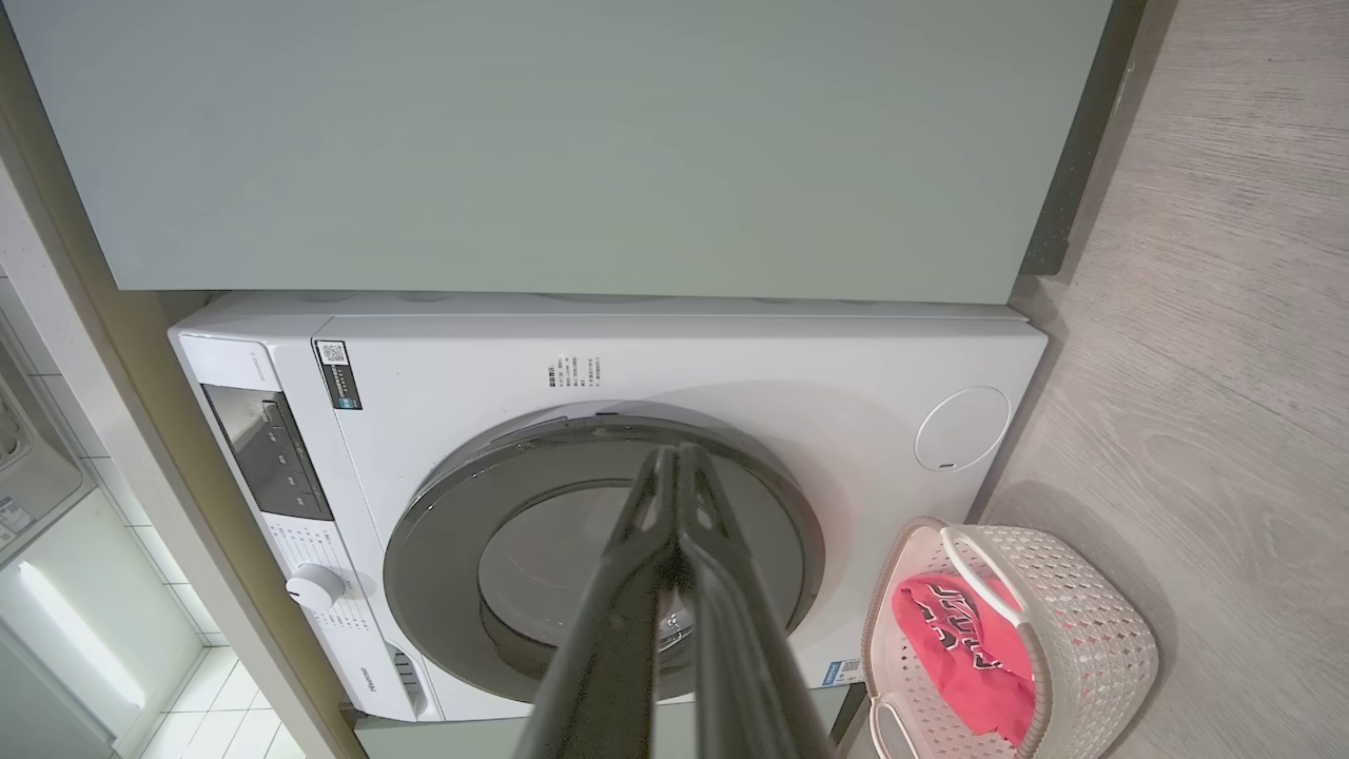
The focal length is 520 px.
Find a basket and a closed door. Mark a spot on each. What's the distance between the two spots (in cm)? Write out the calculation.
Basket: at (1097, 634), depth ≈ 43.0 cm
Closed door: at (542, 563), depth ≈ 61.8 cm
Offset in the image plane ≈ 52.1 cm
Depth offset = 61.8 − 43.0 = 18.8 cm
Straight-line distance = √(offset in the image plane² + depth offset²) = √(52.1² + 18.8²) = 55.4 cm
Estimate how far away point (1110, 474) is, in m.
0.500
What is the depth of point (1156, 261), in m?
0.452
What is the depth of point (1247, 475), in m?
0.381
